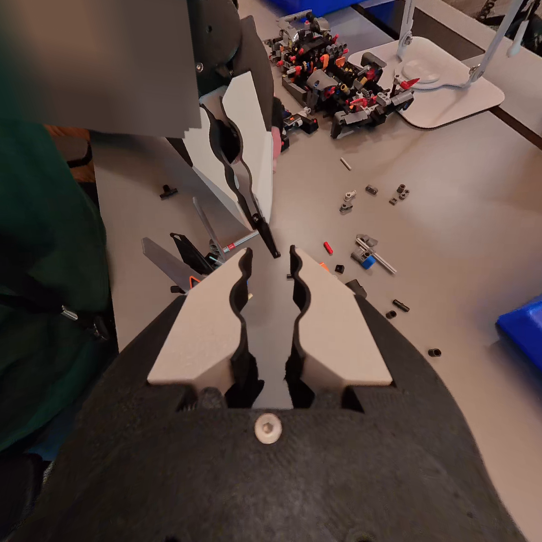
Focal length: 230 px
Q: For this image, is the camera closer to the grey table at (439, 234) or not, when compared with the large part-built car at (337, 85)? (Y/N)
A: Y
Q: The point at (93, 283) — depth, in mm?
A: Somewhere near 243 mm.
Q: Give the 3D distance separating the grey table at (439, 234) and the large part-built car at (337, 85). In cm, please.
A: ~24.2 cm
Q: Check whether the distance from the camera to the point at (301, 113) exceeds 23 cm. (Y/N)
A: Y
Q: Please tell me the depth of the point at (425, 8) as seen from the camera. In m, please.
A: Depth: 0.482 m.
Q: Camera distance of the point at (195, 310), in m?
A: It's 0.085 m away.
